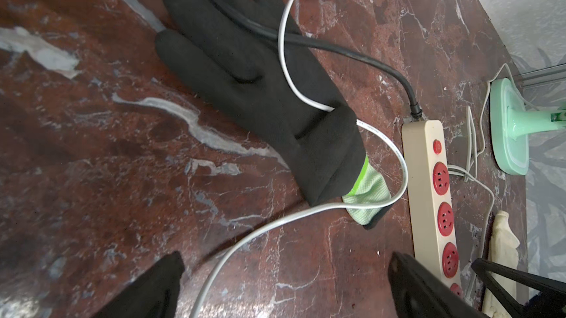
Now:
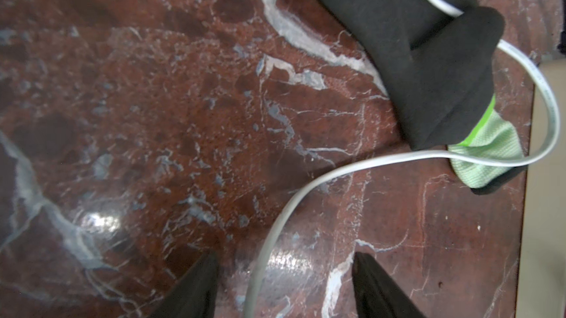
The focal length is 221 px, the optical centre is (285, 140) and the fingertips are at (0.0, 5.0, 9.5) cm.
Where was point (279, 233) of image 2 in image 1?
[208, 290]
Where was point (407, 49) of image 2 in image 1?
[294, 141]
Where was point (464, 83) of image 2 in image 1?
[336, 158]
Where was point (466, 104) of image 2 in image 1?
[344, 168]
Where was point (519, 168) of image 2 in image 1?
[387, 207]
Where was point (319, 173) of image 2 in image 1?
[241, 237]
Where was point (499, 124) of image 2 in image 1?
[373, 175]
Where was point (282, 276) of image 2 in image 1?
out of view
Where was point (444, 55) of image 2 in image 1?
[321, 141]
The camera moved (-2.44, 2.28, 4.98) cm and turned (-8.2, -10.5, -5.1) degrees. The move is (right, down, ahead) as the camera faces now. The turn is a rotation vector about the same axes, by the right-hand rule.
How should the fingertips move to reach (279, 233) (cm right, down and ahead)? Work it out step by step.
Match in image 1: (208, 290)
Lens distortion: small
Corrected for the turn = (208, 290) rotated by (8.2, 10.5, 5.1) degrees = (245, 237)
Shift in x = 245 − 279 = -34 px
Pixels from centre = 245 − 285 = -40 px
Depth = (focal length × move right − pixels from centre × move ahead) / shift = (221 × (-2.44) − (-40) × 4.98) / (-34) = (-539.24 − (-199.2)) / (-34) = -340.04 / (-34) = 10.0 cm
Right of the camera ≈ -0.3 cm
Down from the camera ≈ 3.9 cm
From the fingertips = (right, down, depth) − fingertips = (-0.3, 3.9, 10.0) − (0.0, 5.0, 9.5) = (-0.3, -1.1, 0.5) cm
Would the fingertips close on that exact spot? maybe
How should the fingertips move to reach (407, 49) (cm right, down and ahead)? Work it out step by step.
Match in image 1: (294, 141)
Lens distortion: small
Corrected for the turn = (294, 141) rotated by (8.2, 10.5, 5.1) degrees = (337, 111)
Shift in x = 337 − 407 = -70 px
Pixels from centre = 337 − 285 = 52 px
Depth = (focal length × move right − pixels from centre × move ahead) / shift = (221 × (-2.44) − 52 × 4.98) / (-70) = (-539.24 − 258.96) / (-70) = -798.2 / (-70) = 11.4 cm
Right of the camera ≈ 6.3 cm
Down from the camera ≈ -4.4 cm
From the fingertips = (right, down, depth) − fingertips = (6.3, -4.4, 11.4) − (0.0, 5.0, 9.5) = (6.3, -9.4, 1.9) cm
Would the fingertips close on that exact spot? no
